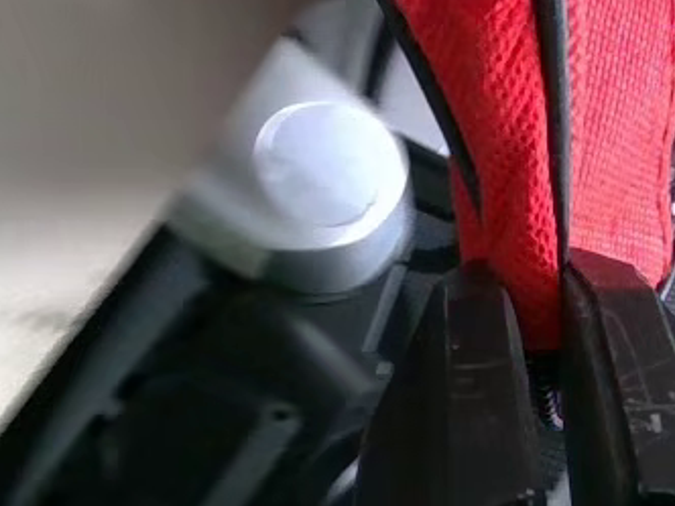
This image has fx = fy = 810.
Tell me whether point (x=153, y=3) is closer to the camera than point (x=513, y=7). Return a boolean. false
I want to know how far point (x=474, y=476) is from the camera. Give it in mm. 62 mm
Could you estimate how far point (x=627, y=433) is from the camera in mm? 65 mm
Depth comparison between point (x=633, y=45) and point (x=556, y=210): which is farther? point (x=633, y=45)
